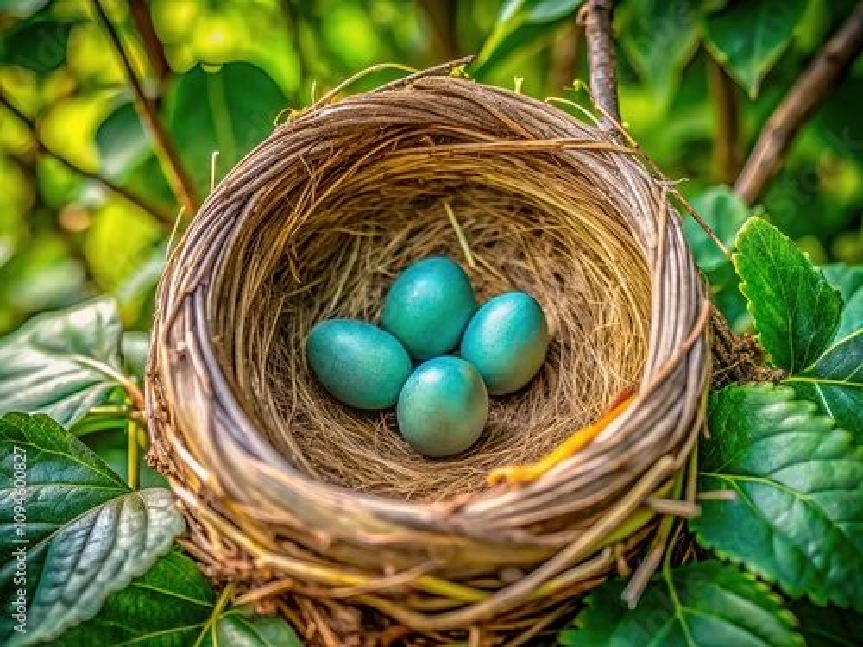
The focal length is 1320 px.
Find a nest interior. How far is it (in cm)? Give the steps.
Location: (396, 237)
Edge pixels: (220, 323), (648, 275)
Apparent size = √((648 − 220)² + (323 − 275)²) = 431 px
Physical size ≈ 11.3 cm
Distance = focal length × physical size ÷ apparent size = 1320 × 11.3 ÷ 431 = 34.6 cm
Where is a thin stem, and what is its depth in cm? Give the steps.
Location: (665, 182)
Edge pixels: (598, 104), (730, 256)
Apparent size = √((730 − 598)² + (256 − 104)²) = 201 px
Physical size ≈ 4.8 cm
Distance = focal length × physical size ÷ apparent size = 1320 × 4.8 ÷ 201 = 31.5 cm
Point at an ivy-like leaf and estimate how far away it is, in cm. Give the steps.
Location: (786, 297)
Edge pixels: (751, 218), (813, 363)
Apparent size = √((813 − 751)² + (363 − 218)²) = 158 px
Physical size ≈ 3.7 cm
Distance = focal length × physical size ÷ apparent size = 1320 × 3.7 ÷ 158 = 30.9 cm
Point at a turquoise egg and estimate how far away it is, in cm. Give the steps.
Location: (358, 363)
Edge pixels: (309, 333), (401, 389)
Apparent size = √((401 − 309)² + (389 − 333)²) = 108 px
Physical size ≈ 2.8 cm
Distance = focal length × physical size ÷ apparent size = 1320 × 2.8 ÷ 108 = 34.2 cm
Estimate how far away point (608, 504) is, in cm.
26.9
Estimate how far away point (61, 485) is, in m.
0.304
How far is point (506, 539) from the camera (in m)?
0.259
